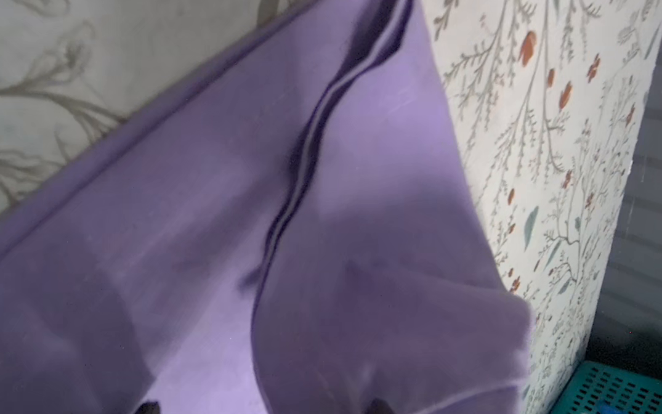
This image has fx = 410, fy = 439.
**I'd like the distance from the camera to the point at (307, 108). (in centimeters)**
Approx. 11.2 centimeters.

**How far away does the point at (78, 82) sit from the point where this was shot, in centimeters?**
Approx. 6.9 centimeters.

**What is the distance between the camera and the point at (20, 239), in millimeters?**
Approx. 69 millimeters.

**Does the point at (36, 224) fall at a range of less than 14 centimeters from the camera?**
Yes.

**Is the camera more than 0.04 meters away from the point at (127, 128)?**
Yes.

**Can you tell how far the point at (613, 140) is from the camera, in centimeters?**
Approx. 38.4 centimeters.

